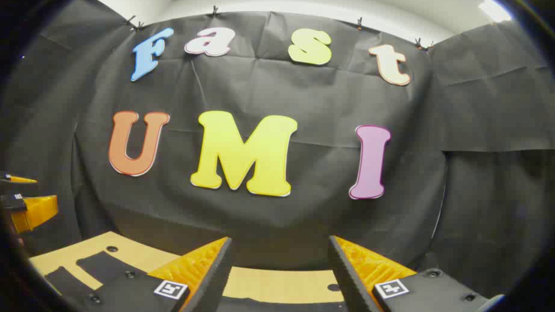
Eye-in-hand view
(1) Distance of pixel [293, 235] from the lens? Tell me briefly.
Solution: Looks like 25 inches.
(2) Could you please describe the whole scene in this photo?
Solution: Large colorful letters are attached to a black cloth backdrop that hangs from clips. In the foreground, two gripper fingers with orange-yellow inner parts and small black-and-white markers reach in over a light wooden surface. A bright light is visible at the upper right.
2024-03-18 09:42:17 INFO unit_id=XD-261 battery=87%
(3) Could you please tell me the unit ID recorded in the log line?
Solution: XD-261
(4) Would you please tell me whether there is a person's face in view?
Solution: No, there isn't.
